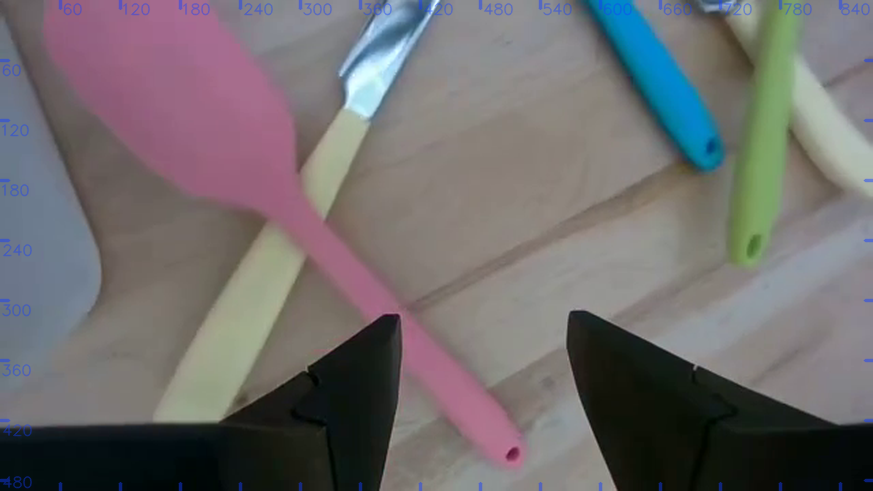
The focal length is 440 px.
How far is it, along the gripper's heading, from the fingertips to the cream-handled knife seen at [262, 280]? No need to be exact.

0.03 meters

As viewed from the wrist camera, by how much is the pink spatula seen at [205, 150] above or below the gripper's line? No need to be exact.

0.04 meters up

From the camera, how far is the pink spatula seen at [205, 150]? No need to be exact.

0.12 meters

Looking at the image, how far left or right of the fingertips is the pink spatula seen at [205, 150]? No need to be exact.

0.08 meters left

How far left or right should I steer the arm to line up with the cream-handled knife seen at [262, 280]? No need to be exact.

0.07 meters left

